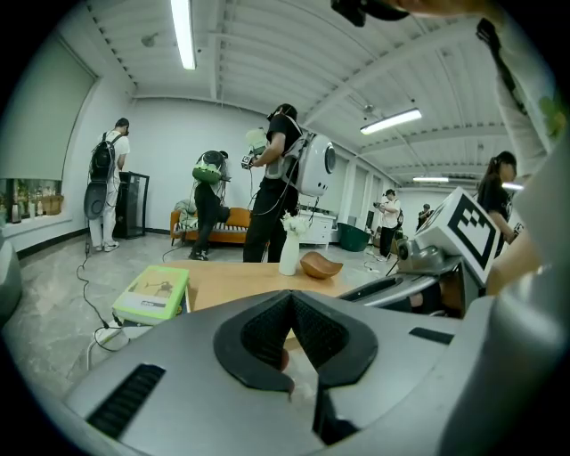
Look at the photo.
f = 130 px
Let me know the depth of point (382, 286).
(A) 54 cm (B) 26 cm (C) 13 cm

(C)

Between point (334, 194) and point (227, 150), which is nearer the lens?
(A) point (334, 194) (B) point (227, 150)

(B)

Does the camera see point (312, 202) from a shorter distance than point (184, 163)?
(A) No (B) Yes

(A)

Are the camera and point (234, 144) separated by more than 400 cm?
(A) No (B) Yes

(A)

I want to know how far point (298, 105) is from the camera.
(A) 124 cm (B) 42 cm (C) 72 cm (D) 211 cm

(D)

